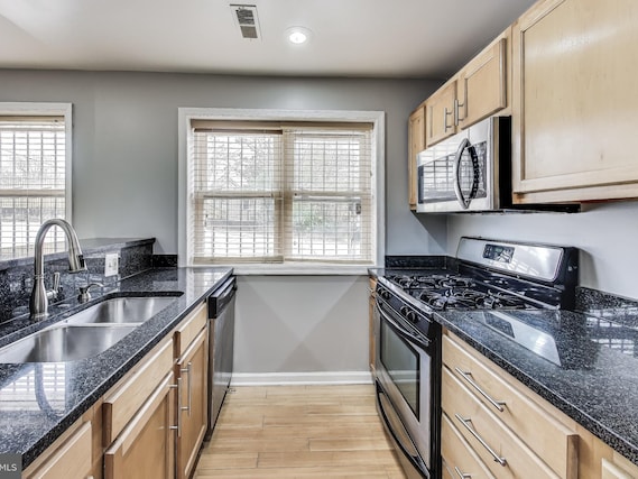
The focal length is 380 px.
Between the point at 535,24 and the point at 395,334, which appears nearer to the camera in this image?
the point at 535,24

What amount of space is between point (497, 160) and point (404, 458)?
1.47m

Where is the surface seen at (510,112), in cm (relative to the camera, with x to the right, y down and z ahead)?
(81, -53, 165)

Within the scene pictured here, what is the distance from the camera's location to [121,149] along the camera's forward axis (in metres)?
2.82

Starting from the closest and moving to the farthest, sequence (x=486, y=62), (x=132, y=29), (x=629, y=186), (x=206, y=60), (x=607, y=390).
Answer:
(x=607, y=390) → (x=629, y=186) → (x=486, y=62) → (x=132, y=29) → (x=206, y=60)

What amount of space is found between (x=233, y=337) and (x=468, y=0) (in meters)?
2.55

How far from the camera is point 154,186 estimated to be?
285 cm

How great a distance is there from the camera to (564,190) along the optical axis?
4.40ft

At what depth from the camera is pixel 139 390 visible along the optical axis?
1113 millimetres

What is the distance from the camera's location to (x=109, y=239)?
268cm

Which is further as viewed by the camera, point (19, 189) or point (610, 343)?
point (19, 189)

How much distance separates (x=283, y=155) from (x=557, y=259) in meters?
1.97

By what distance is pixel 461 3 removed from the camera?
6.51 ft

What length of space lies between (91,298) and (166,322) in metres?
0.71

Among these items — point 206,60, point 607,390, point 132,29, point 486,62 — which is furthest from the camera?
point 206,60

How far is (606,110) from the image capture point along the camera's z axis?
45.2 inches

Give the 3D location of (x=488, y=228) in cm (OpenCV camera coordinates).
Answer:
(107, -7, 247)

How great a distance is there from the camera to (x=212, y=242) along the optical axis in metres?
2.97

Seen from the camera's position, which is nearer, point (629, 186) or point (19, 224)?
point (629, 186)

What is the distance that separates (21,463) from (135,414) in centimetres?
53

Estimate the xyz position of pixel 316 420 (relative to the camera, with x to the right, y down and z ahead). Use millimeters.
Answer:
(-18, 1144, 2421)

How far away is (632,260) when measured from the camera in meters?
1.46

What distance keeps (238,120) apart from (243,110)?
9 centimetres
